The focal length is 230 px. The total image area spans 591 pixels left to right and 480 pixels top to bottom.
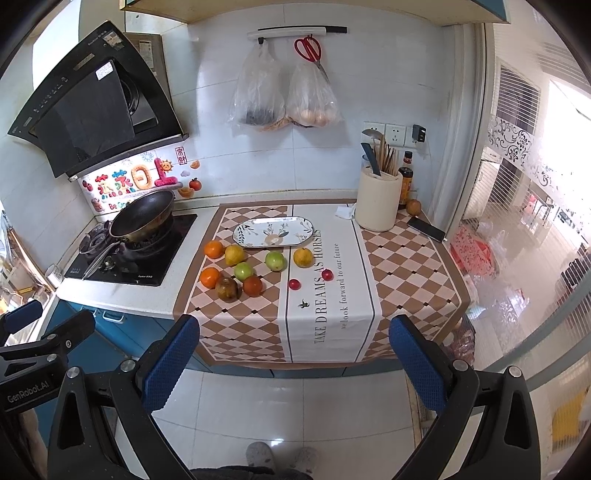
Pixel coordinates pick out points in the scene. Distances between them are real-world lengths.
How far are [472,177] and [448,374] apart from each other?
0.907 metres

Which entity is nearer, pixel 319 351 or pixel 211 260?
pixel 319 351

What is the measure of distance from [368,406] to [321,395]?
0.263 meters

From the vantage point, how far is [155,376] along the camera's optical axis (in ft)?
0.221

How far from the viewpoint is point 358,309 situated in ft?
1.824

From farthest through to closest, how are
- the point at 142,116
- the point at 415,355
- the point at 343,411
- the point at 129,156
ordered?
the point at 343,411 > the point at 129,156 > the point at 142,116 > the point at 415,355

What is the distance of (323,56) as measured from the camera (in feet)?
1.806

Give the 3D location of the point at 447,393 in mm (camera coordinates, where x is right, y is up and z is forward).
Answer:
(55, -52, 56)

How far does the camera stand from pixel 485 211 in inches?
61.82

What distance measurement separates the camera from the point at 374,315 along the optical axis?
0.543 m

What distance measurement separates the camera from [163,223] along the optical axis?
73.7 centimetres

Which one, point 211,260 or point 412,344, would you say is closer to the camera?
point 412,344

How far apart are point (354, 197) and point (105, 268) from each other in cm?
112.0

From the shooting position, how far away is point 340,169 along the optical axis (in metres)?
0.866

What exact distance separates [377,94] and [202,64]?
635 mm

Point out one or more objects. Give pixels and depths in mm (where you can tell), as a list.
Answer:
- phone [427,229]: 763 mm
- bottle [405,181]

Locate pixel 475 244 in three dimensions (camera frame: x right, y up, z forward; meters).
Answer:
(0.726, 0.024, 0.707)

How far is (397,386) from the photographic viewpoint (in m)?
1.018
